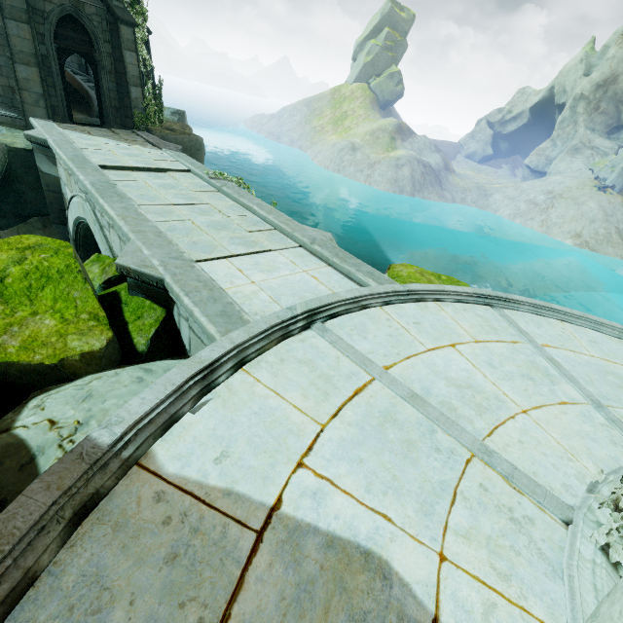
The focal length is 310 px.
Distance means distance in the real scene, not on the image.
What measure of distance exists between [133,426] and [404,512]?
264cm

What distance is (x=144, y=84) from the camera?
606 inches

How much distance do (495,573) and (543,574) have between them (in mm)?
471

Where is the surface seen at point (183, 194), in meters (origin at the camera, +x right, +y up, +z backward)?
(-3.66, 3.35, -8.91)

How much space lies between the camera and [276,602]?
221cm

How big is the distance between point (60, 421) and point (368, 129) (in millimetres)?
55017

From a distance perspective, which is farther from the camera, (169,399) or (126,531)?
(169,399)

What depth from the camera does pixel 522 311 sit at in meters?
7.16

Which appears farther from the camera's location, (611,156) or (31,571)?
(611,156)

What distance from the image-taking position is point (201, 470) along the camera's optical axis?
2.83 metres

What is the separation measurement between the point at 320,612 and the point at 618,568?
104 inches

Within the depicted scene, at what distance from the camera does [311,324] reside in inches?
195

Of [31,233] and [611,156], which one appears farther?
[611,156]

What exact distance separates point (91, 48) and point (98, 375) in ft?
49.3

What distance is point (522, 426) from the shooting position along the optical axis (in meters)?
4.15

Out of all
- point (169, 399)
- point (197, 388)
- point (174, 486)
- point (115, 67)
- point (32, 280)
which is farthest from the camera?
point (115, 67)

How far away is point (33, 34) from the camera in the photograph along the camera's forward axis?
10805mm

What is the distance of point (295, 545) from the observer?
2.51 m

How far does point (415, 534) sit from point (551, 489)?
6.15 feet

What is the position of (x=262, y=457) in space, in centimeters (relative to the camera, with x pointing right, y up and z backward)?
(-48, -143, -305)

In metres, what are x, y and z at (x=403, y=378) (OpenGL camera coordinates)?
(1.31, -0.95, -4.44)

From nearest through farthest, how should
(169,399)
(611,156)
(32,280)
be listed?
(169,399), (32,280), (611,156)

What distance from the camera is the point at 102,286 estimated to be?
6.64 meters
